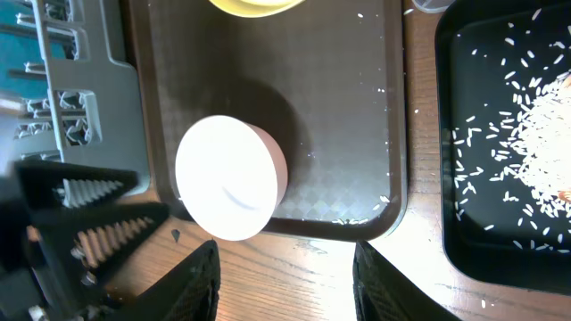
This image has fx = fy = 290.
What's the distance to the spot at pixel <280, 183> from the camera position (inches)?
Approx. 10.8 inches
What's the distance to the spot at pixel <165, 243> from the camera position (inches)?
Approx. 16.0 inches
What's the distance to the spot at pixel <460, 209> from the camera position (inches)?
Approx. 8.8 inches
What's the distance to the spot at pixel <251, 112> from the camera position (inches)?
Approx. 11.8 inches
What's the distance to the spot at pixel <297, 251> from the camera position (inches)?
Approx. 12.0 inches
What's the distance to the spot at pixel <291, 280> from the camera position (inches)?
Approx. 12.4 inches
